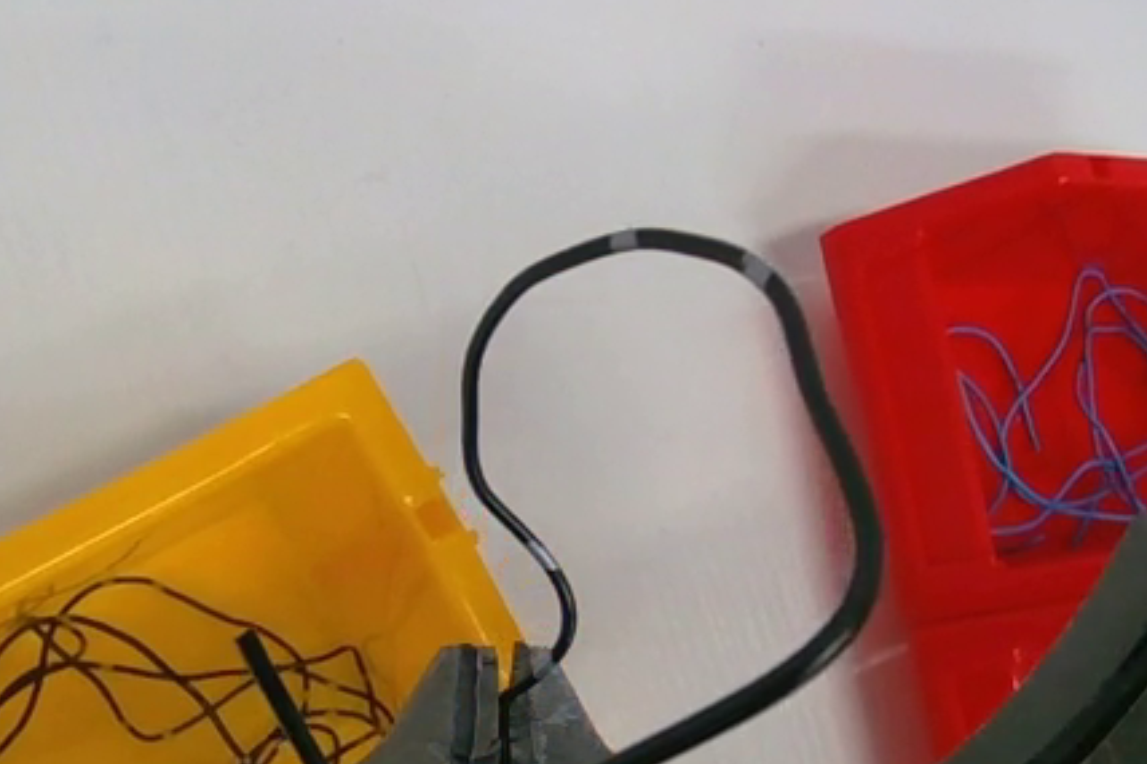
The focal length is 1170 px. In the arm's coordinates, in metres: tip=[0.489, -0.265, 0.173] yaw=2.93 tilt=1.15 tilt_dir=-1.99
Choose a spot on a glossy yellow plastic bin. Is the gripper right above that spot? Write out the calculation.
Glossy yellow plastic bin: at (349, 526)
Going straight down, the gripper lands at: (261, 736)
Offset right in the picture ≈ 0.006 m
Offset up in the picture ≈ 0.041 m
Picture right, in the arm's axes = (cos(yaw), sin(yaw)) = (cos(2.93), sin(2.93)) = (-0.978, 0.210)
Picture up, in the arm's axes = (-sin(yaw), cos(yaw)) = (-0.210, -0.978)
Move = offset right · picture right + offset up · picture up = 0.006 · (-0.978, 0.210) + 0.041 · (-0.210, -0.978) = (-0.014, -0.039) m
Goal = tip + move = (0.489, -0.265) + (-0.014, -0.039) = (0.475, -0.304) m
Distance to move = √((-0.014)² + (-0.039)²) = 0.041 m
Lined up (within 0.02 m)? 0.041 ≥ 0.02, so no
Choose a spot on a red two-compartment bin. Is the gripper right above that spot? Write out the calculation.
Red two-compartment bin: at (966, 258)
Going straight down, the gripper lands at: (261, 736)
Offset right in the picture ≈ 0.205 m
Offset up in the picture ≈ 0.151 m
Picture right, in the arm's axes = (cos(yaw), sin(yaw)) = (cos(2.93), sin(2.93)) = (-0.978, 0.210)
Picture up, in the arm's axes = (-sin(yaw), cos(yaw)) = (-0.210, -0.978)
Move = offset right · picture right + offset up · picture up = 0.205 · (-0.978, 0.210) + 0.151 · (-0.210, -0.978) = (-0.232, -0.105) m
Goal = tip + move = (0.489, -0.265) + (-0.232, -0.105) = (0.257, -0.370) m
Distance to move = √((-0.232)² + (-0.105)²) = 0.255 m
Lined up (within 0.02 m)? 0.255 ≥ 0.02, so no
